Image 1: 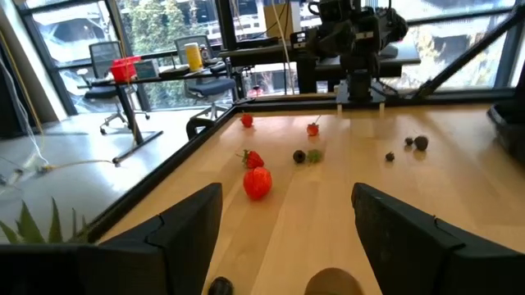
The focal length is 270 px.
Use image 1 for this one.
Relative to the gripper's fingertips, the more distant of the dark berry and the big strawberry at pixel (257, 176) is the dark berry.
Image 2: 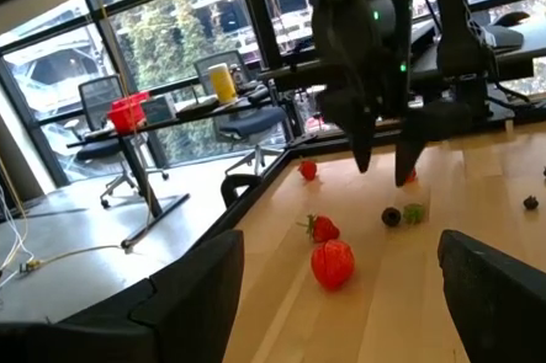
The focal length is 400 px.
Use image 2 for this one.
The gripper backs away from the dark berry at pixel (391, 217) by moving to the left.
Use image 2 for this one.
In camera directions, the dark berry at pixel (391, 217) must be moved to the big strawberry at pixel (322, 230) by 9 cm to the left, 2 cm down and 1 cm back.
